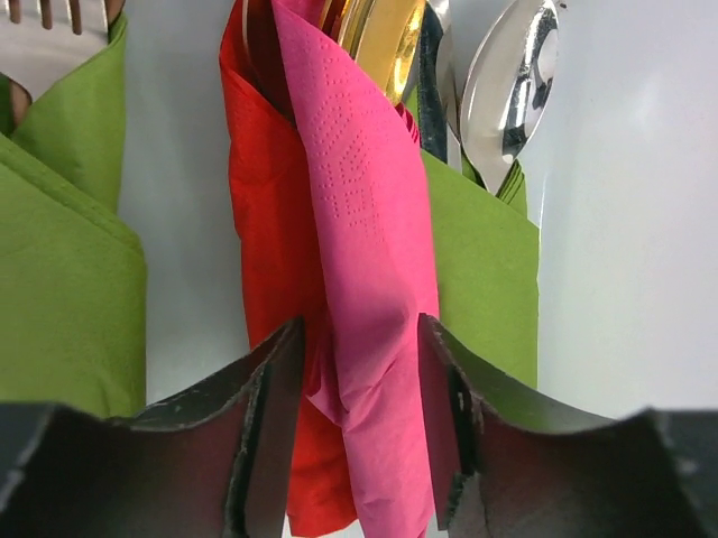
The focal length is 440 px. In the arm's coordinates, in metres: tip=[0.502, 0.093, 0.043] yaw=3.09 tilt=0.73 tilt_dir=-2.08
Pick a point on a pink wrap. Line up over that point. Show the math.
Pink wrap: at (370, 193)
Going straight down, the gripper lands at: (360, 325)
Offset right in the picture ≈ -0.004 m
Offset up in the picture ≈ 0.045 m
Picture right, in the arm's axes = (cos(yaw), sin(yaw)) = (cos(3.09), sin(3.09)) = (-0.999, 0.052)
Picture up, in the arm's axes = (-sin(yaw), cos(yaw)) = (-0.052, -0.999)
Move = offset right × picture right + offset up × picture up = -0.004 × (-0.999, 0.052) + 0.045 × (-0.052, -0.999) = (0.002, -0.045) m
New position = tip + move = (0.502, 0.093) + (0.002, -0.045) = (0.504, 0.048) m
Length of the move = √(0.002² + (-0.045)²) = 0.045 m
Lined up before the move (within 0.02 m)? 0.045 ≥ 0.02, so no
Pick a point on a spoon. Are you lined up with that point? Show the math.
Spoon: at (509, 81)
Going straight down, the gripper lands at: (360, 325)
Offset right in the picture ≈ 0.057 m
Offset up in the picture ≈ 0.081 m
Picture right, in the arm's axes = (cos(yaw), sin(yaw)) = (cos(3.09), sin(3.09)) = (-0.999, 0.052)
Picture up, in the arm's axes = (-sin(yaw), cos(yaw)) = (-0.052, -0.999)
Move = offset right × picture right + offset up × picture up = 0.057 × (-0.999, 0.052) + 0.081 × (-0.052, -0.999) = (-0.061, -0.078) m
New position = tip + move = (0.502, 0.093) + (-0.061, -0.078) = (0.441, 0.015) m
Length of the move = √((-0.061)² + (-0.078)²) = 0.099 m
Lined up (within 0.02 m)? 0.099 ≥ 0.02, so no
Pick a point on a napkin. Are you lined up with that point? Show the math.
Napkin: at (73, 269)
Going straight down, the gripper lands at: (360, 325)
Offset right in the picture ≈ -0.080 m
Offset up in the picture ≈ 0.028 m
Picture right, in the arm's axes = (cos(yaw), sin(yaw)) = (cos(3.09), sin(3.09)) = (-0.999, 0.052)
Picture up, in the arm's axes = (-sin(yaw), cos(yaw)) = (-0.052, -0.999)
Move = offset right × picture right + offset up × picture up = -0.080 × (-0.999, 0.052) + 0.028 × (-0.052, -0.999) = (0.078, -0.032) m
New position = tip + move = (0.502, 0.093) + (0.078, -0.032) = (0.580, 0.061) m
Length of the move = √(0.078² + (-0.032)²) = 0.084 m
Lined up (within 0.02 m)? 0.084 ≥ 0.02, so no
